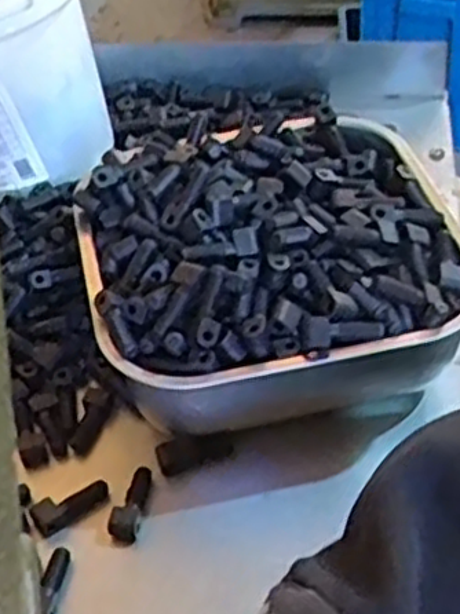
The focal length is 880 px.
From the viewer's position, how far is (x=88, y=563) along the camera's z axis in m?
0.38

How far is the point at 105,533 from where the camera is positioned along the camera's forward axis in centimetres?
38.2

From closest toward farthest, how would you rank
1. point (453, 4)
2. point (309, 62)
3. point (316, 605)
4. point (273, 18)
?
point (316, 605) → point (309, 62) → point (453, 4) → point (273, 18)

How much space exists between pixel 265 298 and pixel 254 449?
7.9 cm

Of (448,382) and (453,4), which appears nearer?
(448,382)

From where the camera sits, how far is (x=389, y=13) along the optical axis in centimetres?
176.1

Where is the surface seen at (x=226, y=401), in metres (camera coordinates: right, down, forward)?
(-0.002, 0.041, 0.381)

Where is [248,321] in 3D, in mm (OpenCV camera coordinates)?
(8, 6, 376)

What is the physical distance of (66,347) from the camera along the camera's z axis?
1.468 ft

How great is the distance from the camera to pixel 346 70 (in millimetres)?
619

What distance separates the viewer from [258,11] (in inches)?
98.63

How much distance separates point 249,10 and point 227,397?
7.592ft

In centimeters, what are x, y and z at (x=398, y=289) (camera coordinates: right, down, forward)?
(7.3, -0.7, 38.5)

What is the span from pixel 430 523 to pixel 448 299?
0.420ft

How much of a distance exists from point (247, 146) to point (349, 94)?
7.61 inches

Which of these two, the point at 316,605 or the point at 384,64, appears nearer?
the point at 316,605

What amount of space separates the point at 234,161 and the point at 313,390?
0.416 ft

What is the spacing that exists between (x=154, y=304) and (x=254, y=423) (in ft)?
0.25

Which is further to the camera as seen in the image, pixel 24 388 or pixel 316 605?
pixel 24 388

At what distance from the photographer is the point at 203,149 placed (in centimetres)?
46.5

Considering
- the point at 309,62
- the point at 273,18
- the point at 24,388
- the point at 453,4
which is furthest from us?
the point at 273,18

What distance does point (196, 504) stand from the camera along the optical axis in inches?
16.04

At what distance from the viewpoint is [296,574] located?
322mm
